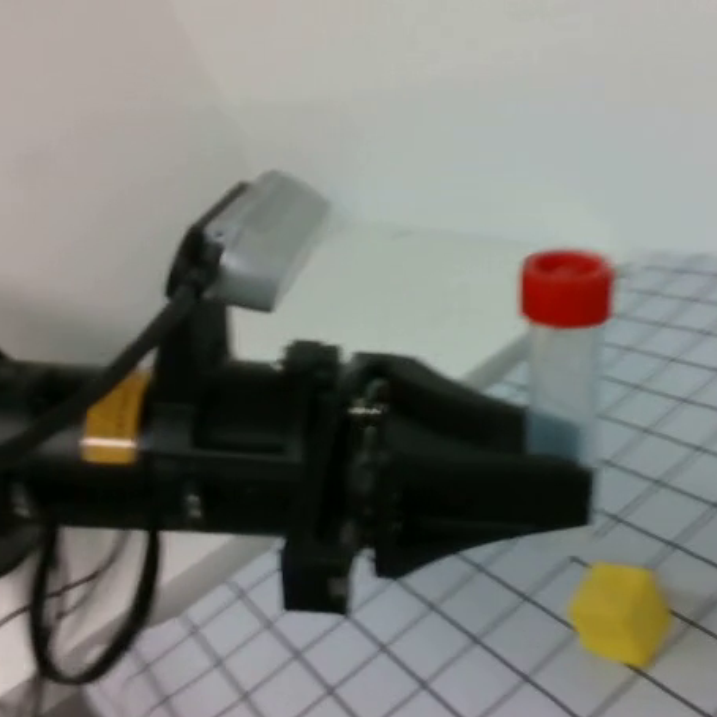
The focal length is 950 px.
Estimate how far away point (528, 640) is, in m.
0.515
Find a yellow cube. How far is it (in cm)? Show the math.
Location: (619, 611)
Edge pixels: (576, 589), (666, 635)
Size in pixels = √((666 - 576)² + (635 - 589)²) = 101 px
Real size ≈ 5.1 cm
Depth = focal length × real size / size in pixels = 950 × 5.1 / 101 = 48.0 cm
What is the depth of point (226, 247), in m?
0.313
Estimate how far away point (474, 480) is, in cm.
31.5
